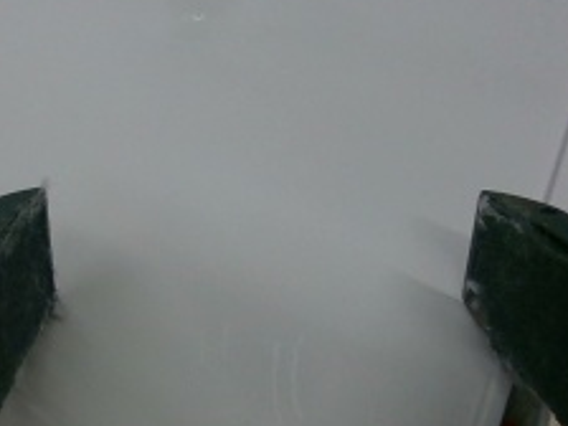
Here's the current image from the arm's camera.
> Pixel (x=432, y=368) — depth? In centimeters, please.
9.4 cm.
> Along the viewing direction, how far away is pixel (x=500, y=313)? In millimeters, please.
92 mm.
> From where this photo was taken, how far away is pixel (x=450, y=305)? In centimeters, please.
10.2 cm.
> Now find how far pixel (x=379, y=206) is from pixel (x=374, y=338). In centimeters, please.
3.6 cm.
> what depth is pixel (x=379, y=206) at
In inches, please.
4.9 in.
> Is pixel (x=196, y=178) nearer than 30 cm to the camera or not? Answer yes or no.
Yes.
